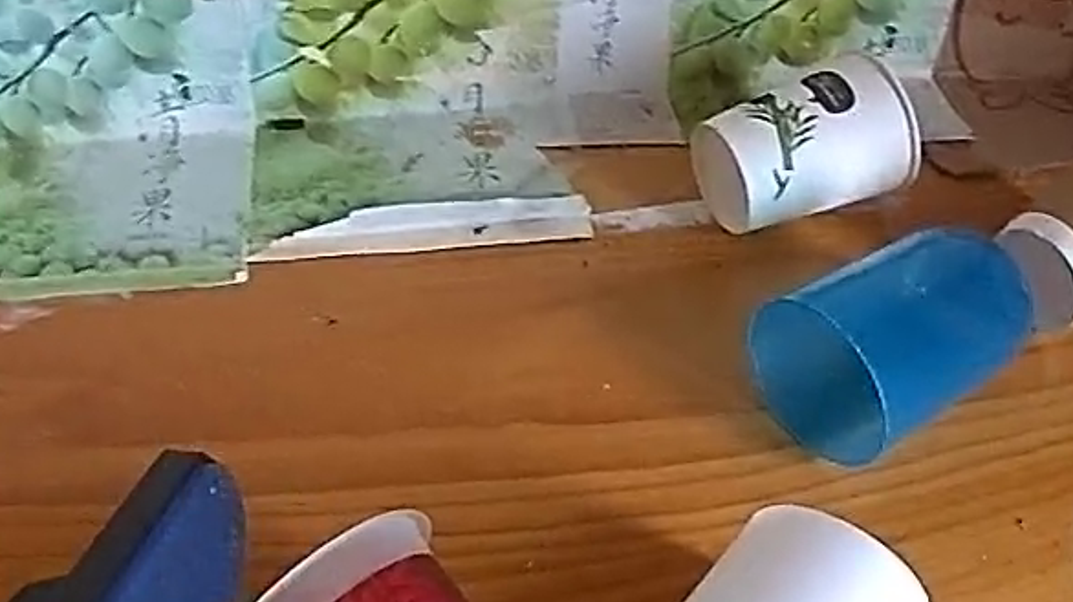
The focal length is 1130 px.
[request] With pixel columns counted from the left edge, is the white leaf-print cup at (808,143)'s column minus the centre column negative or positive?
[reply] Positive.
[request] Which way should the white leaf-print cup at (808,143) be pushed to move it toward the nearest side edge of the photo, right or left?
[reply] Right.
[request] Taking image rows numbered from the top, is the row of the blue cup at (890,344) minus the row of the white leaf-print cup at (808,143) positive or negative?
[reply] Positive.
